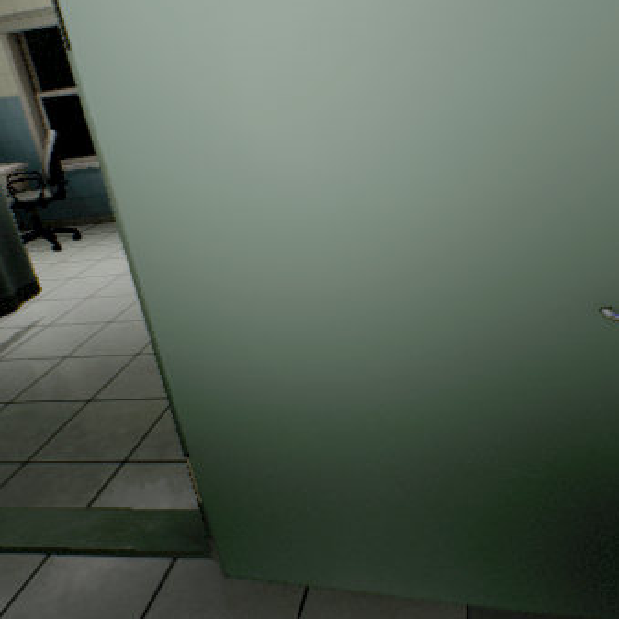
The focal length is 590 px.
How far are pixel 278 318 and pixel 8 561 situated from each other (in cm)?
157

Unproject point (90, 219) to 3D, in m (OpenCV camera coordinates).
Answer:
(-2.67, -1.14, 7.54)

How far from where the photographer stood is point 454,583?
1.69 meters

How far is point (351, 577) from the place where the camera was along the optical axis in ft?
5.95

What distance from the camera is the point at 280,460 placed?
170 centimetres

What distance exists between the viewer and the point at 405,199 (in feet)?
4.12

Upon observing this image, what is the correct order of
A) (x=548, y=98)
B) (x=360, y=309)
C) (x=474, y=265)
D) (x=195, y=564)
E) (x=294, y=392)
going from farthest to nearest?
(x=195, y=564) > (x=294, y=392) > (x=360, y=309) > (x=474, y=265) > (x=548, y=98)

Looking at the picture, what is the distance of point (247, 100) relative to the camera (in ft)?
4.19

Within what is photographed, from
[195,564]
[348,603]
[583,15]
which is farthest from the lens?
[195,564]

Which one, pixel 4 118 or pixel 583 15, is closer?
pixel 583 15

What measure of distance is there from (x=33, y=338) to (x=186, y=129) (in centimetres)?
341

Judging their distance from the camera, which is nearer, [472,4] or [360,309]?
[472,4]

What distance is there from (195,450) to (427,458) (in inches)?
27.0

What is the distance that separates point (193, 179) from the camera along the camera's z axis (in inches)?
55.4

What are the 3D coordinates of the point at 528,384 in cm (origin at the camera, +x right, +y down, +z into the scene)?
(52, 17, 135)

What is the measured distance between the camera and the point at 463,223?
1.23 meters

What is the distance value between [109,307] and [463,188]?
389 centimetres

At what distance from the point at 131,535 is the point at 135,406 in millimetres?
999

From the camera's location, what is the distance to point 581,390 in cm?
131

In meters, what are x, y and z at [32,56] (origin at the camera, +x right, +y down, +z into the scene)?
(-3.19, -2.98, 7.02)

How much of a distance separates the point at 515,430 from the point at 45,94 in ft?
23.9

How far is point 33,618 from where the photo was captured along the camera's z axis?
205 cm

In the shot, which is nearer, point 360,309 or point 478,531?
point 360,309
